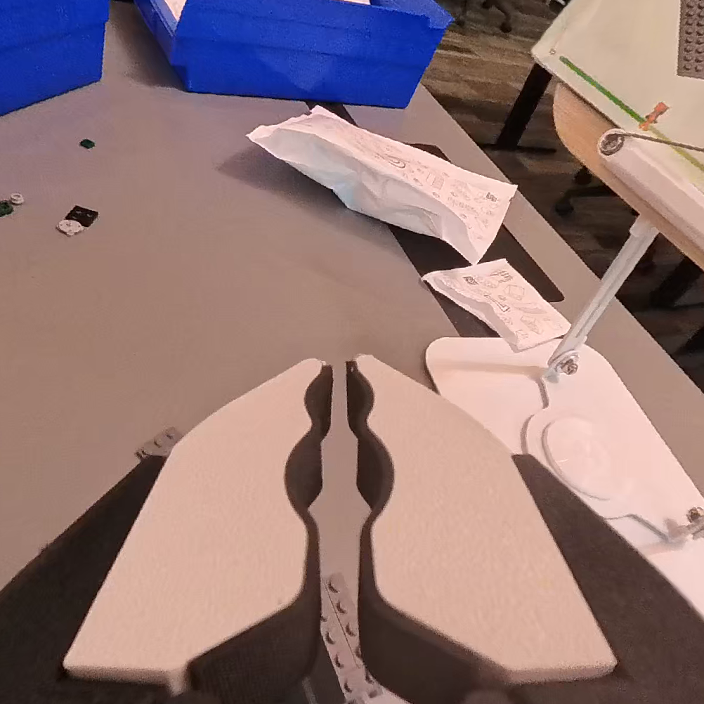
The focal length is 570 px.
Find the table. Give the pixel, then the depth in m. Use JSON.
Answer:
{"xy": [30, 348], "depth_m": 0.317}

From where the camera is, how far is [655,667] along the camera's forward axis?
0.06m

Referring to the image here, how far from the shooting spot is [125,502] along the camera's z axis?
3.28 inches

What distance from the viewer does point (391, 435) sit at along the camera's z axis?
10.0cm

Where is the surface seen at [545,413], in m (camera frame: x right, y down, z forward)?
(0.132, 0.045, 0.389)

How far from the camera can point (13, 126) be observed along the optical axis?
455 millimetres

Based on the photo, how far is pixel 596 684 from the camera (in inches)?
2.37

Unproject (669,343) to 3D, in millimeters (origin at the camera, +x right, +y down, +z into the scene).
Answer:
(1023, -12, 1866)

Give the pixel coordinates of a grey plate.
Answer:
(341, 647)

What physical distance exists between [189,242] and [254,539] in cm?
37.5

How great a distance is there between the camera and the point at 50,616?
0.07m

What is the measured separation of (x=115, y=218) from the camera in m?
0.41

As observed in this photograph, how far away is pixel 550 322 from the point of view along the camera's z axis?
46.9cm
